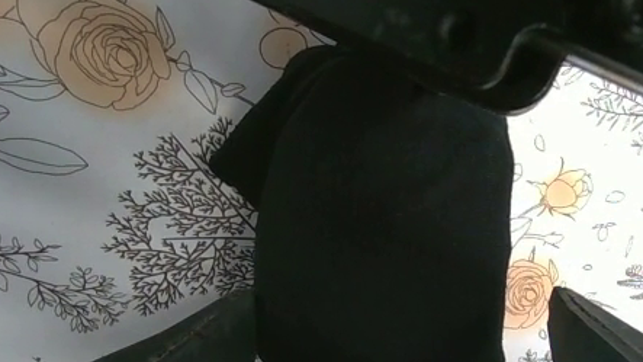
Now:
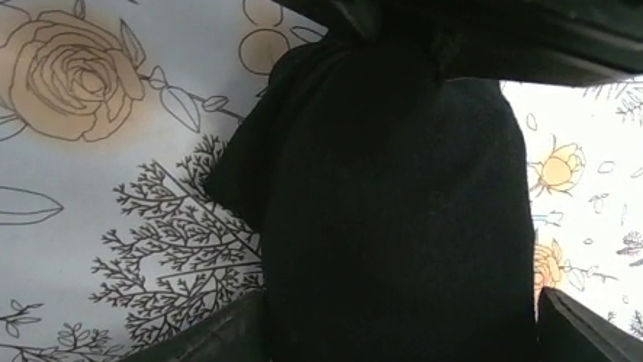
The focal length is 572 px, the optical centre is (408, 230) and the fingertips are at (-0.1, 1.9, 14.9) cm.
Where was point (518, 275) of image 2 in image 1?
[488, 285]
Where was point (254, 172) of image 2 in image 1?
[257, 155]
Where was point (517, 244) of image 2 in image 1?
[486, 256]
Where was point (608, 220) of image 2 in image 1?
[612, 249]
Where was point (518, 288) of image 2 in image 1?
[484, 295]
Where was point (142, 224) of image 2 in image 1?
[155, 189]
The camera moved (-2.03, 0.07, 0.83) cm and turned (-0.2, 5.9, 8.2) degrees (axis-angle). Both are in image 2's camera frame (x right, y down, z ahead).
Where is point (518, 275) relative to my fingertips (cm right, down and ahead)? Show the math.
Same point in image 1: (488, 285)
Lens distortion: small
With the camera's turn undone = (488, 285) rotated by (0.2, -5.9, -8.2) degrees = (436, 275)
Parallax in x = 436 - 518 = -82 px
Pixels from centre = 436 - 408 = 28 px
Depth = (focal length * move right - pixels from centre * move ahead) / parallax = (572 * (-2.03) - 28 * 0.83) / (-82) = (-1161.16 - 23.24) / (-82) = -1184.4 / (-82) = 14.4 cm
Right of the camera = (x - centre x) * depth / focal length = (518 - 408) * 14.4 / 572 = 2.8 cm
Down from the camera = (y - centre y) * depth / focal length = (275 - 230) * 14.4 / 572 = 1.1 cm
Offset = (right, down, depth) - fingertips = (2.8, 1.1, 14.4) - (-0.1, 1.9, 14.9) = (2.9, -0.8, -0.5) cm
Between the fingers? maybe
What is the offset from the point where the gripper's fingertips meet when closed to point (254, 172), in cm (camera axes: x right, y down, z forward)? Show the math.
Same point in image 1: (257, 155)
Lens distortion: small
With the camera's turn undone = (257, 155) rotated by (0.2, -5.9, -8.2) degrees = (182, 178)
Parallax in x = 182 - 254 = -72 px
Pixels from centre = 182 - 408 = -226 px
Depth = (focal length * move right - pixels from centre * move ahead) / parallax = (572 * (-2.03) - (-226) * 0.83) / (-72) = (-1161.16 - (-187.58)) / (-72) = -973.58 / (-72) = 13.5 cm
Right of the camera = (x - centre x) * depth / focal length = (254 - 408) * 13.5 / 572 = -3.6 cm
Down from the camera = (y - centre y) * depth / focal length = (172 - 230) * 13.5 / 572 = -1.4 cm
Offset = (right, down, depth) - fingertips = (-3.6, -1.4, 13.5) - (-0.1, 1.9, 14.9) = (-3.5, -3.3, -1.4) cm
Between the fingers? no
